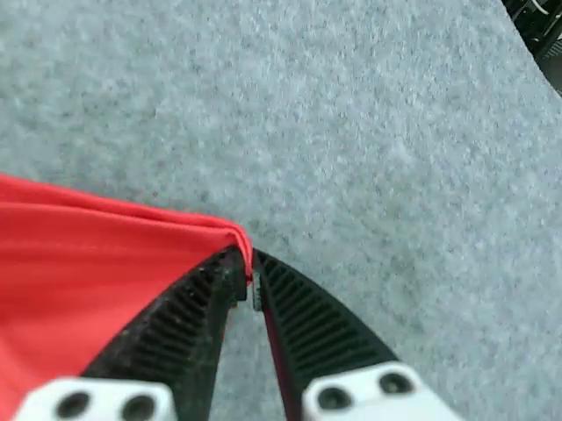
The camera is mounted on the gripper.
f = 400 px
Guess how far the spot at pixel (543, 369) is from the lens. 0.243 m.
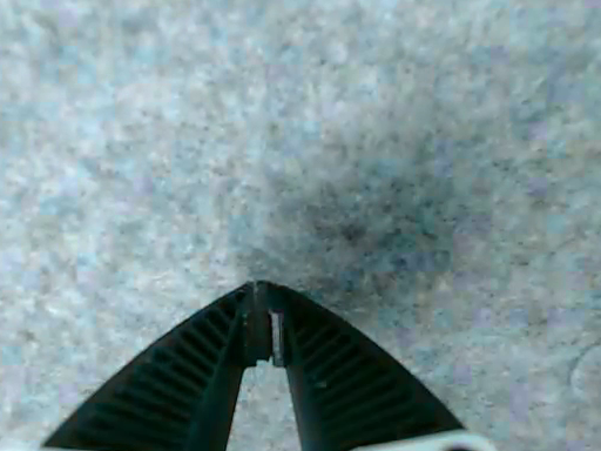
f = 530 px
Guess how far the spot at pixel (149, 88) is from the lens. 0.092 m.
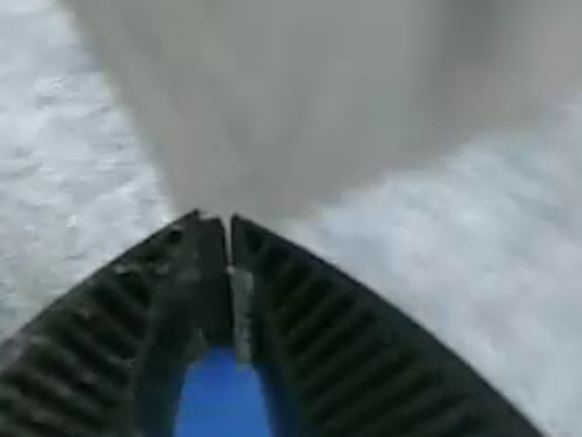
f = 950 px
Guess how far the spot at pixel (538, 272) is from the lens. 0.203 m.
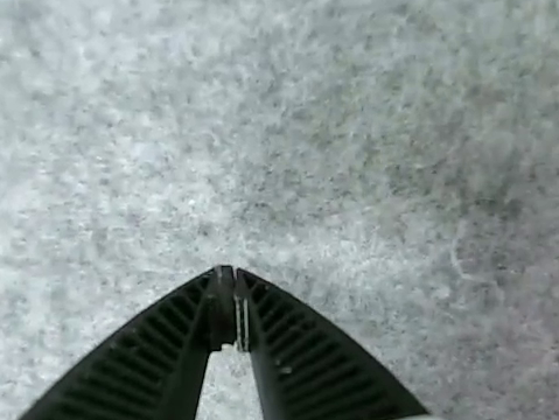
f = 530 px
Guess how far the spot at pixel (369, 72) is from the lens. 0.123 m.
